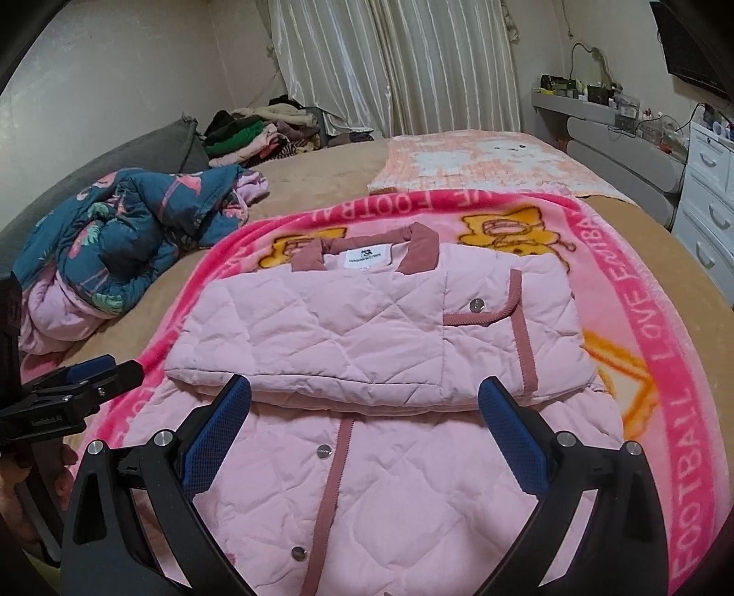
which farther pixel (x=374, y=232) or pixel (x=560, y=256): pixel (x=374, y=232)
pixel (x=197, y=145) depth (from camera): 160 cm
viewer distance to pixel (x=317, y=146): 219 cm
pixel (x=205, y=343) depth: 30 cm
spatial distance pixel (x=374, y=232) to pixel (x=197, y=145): 195 cm
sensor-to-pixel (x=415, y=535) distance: 15 cm
